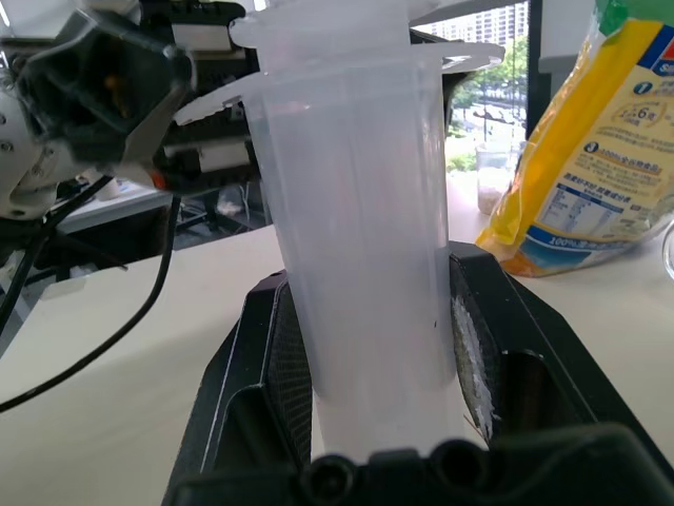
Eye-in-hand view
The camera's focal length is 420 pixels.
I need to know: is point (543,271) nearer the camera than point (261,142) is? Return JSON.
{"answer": false}
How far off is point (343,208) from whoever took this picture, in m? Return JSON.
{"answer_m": 0.074}
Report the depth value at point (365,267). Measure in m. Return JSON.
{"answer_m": 0.077}
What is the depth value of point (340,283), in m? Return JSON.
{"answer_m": 0.078}
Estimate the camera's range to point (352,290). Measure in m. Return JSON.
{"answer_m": 0.079}
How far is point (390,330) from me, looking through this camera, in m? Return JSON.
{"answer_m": 0.082}
